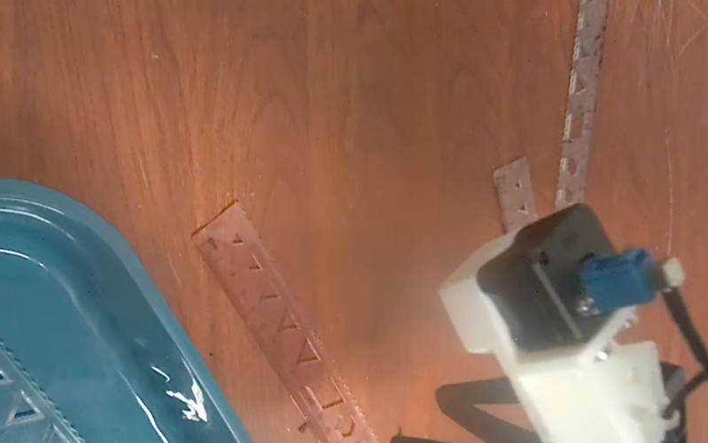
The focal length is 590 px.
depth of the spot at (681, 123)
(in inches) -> About 20.8 inches from the camera.
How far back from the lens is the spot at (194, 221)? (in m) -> 0.281 meters.
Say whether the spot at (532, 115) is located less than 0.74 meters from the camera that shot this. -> Yes.
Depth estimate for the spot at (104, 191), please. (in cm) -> The spot at (104, 191) sits about 25.7 centimeters away.
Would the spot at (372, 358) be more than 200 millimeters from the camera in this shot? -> Yes.
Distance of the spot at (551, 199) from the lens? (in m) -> Roughly 0.431 meters.
